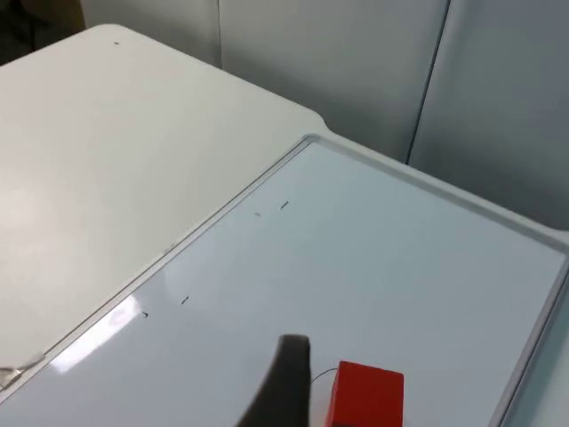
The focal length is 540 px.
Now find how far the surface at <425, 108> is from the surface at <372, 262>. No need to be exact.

11 inches

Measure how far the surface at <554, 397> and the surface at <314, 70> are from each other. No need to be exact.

23 inches

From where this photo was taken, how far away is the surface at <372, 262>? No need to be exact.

25 inches

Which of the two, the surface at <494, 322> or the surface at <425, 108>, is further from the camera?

the surface at <425, 108>

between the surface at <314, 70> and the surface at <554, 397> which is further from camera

the surface at <314, 70>

